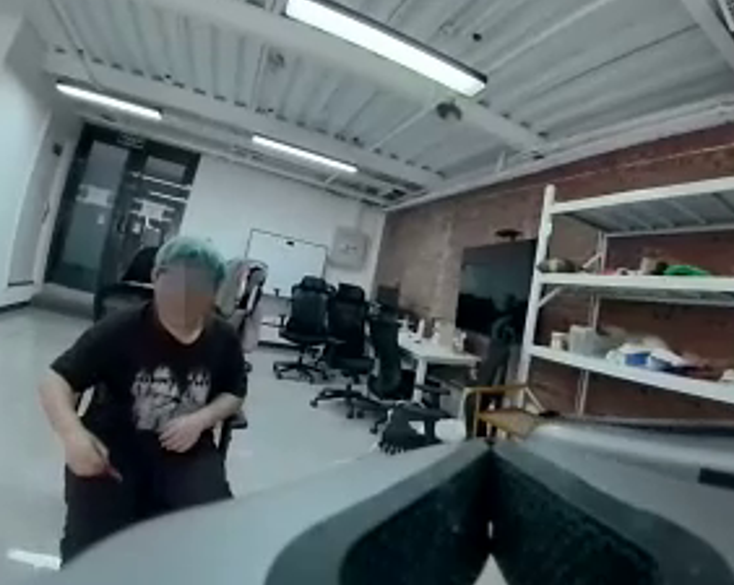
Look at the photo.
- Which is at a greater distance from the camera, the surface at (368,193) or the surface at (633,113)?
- The surface at (368,193) is farther.
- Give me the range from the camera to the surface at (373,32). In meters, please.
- The depth is 1.8 meters.
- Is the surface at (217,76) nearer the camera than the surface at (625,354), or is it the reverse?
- The surface at (625,354), it seems.
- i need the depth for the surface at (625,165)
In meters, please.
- The camera is 2.2 meters from the surface at (625,165).
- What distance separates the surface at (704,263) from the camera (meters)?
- About 1.6 meters.
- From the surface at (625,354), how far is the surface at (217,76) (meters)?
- approx 4.2 meters
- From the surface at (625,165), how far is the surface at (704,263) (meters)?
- That's roughly 1.0 meters.
